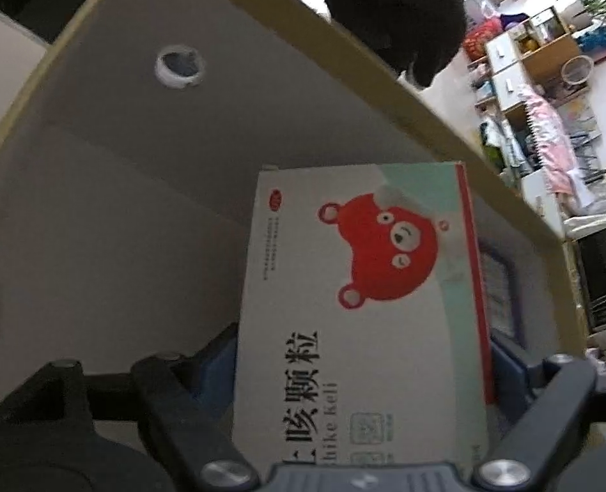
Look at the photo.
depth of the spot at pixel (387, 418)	11.9 cm
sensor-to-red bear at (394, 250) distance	13.8 cm
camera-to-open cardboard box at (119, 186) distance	19.6 cm
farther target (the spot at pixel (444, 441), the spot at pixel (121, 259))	the spot at pixel (121, 259)
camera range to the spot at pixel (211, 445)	7.1 cm
